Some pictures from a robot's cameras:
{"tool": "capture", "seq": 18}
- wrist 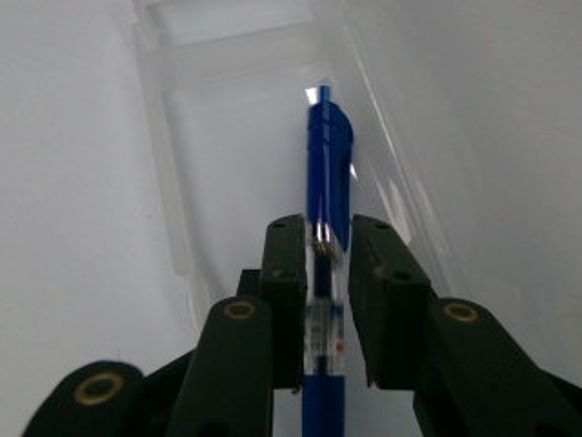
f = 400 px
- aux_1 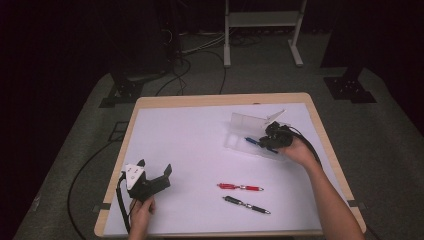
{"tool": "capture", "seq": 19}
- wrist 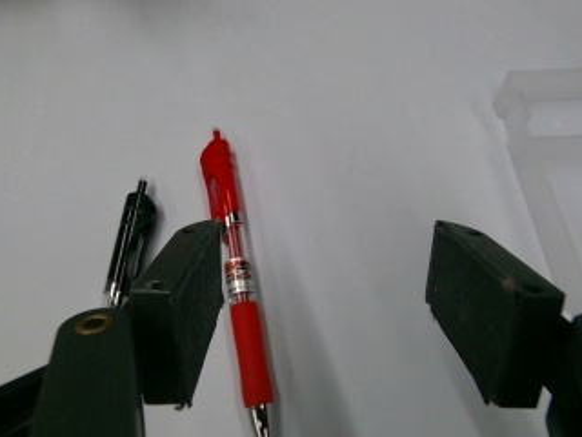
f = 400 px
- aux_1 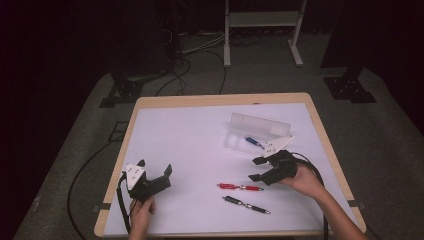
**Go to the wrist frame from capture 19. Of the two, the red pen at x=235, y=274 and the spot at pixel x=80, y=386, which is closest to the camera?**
The spot at pixel x=80, y=386 is closer.

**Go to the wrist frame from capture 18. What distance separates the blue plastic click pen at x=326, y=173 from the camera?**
Its depth is about 10.8 cm.

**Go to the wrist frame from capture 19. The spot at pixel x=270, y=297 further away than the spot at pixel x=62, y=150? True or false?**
False.

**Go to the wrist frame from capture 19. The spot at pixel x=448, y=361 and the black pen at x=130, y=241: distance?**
It's about 14.2 cm.

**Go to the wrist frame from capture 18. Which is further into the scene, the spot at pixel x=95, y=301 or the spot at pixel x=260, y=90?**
That would be the spot at pixel x=260, y=90.

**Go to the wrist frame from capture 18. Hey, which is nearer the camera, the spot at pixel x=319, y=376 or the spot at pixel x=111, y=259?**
Going with the spot at pixel x=319, y=376.

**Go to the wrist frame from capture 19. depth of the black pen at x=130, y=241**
I'd estimate 17.5 cm.

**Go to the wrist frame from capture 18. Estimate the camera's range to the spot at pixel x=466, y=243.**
About 13.5 cm.

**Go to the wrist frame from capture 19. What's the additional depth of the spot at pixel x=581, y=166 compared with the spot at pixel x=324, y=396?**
The spot at pixel x=581, y=166 sits 4.2 cm further back.

